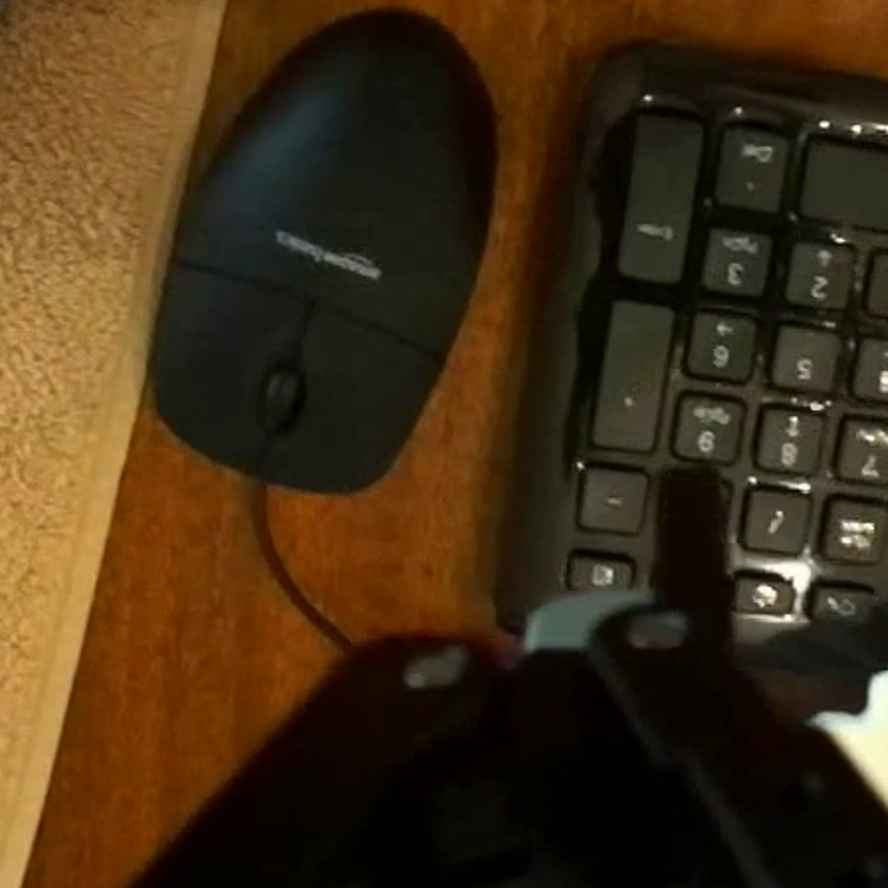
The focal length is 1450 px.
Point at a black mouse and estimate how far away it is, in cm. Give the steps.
Pixel: (341, 199)
Endpoints: (242, 470), (416, 14)
Size in the image = √((416 − 242)² + (470 − 14)²) = 488 px
Real size ≈ 10.5 cm
Distance = focal length × real size ÷ size in the image = 1450 × 10.5 ÷ 488 = 31.2 cm
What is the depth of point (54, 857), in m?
0.352
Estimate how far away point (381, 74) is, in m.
0.301
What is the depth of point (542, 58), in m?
0.322
